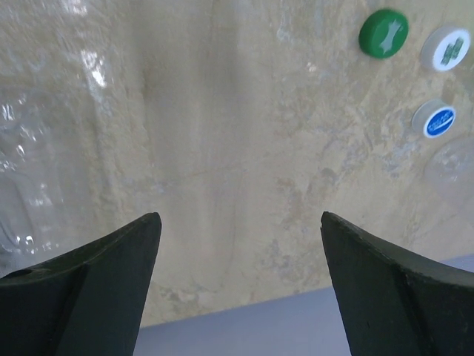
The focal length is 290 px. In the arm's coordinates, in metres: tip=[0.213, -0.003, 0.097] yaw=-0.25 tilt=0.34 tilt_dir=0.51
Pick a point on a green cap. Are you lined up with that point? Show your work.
Green cap: pixel (384, 33)
Where the gripper would land: (211, 136)
Offset right in the picture ≈ 0.115 m
Offset up in the picture ≈ 0.068 m
Picture right, in the arm's axes = (cos(yaw), sin(yaw)) = (cos(-0.25), sin(-0.25)) = (0.969, -0.247)
Picture up, in the arm's axes = (-sin(yaw), cos(yaw)) = (0.247, 0.969)
Move = offset right * picture right + offset up * picture up = 0.115 * (0.969, -0.247) + 0.068 * (0.247, 0.969) = (0.128, 0.037) m
Target = tip + move = (0.213, -0.003) + (0.128, 0.037) = (0.341, 0.034) m
Length of the move = sqrt(0.128^2 + 0.037^2) = 0.133 m
Lined up (within 0.02 m)? 0.133 >= 0.02, so no
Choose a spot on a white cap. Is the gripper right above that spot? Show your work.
White cap: pixel (446, 47)
Where the gripper would land: (211, 136)
Offset right in the picture ≈ 0.170 m
Offset up in the picture ≈ 0.057 m
Picture right, in the arm's axes = (cos(yaw), sin(yaw)) = (cos(-0.25), sin(-0.25)) = (0.969, -0.247)
Picture up, in the arm's axes = (-sin(yaw), cos(yaw)) = (0.247, 0.969)
Move = offset right * picture right + offset up * picture up = 0.170 * (0.969, -0.247) + 0.057 * (0.247, 0.969) = (0.179, 0.013) m
Target = tip + move = (0.213, -0.003) + (0.179, 0.013) = (0.392, 0.010) m
Length of the move = sqrt(0.179^2 + 0.013^2) = 0.179 m
Lined up (within 0.02 m)? 0.179 >= 0.02, so no
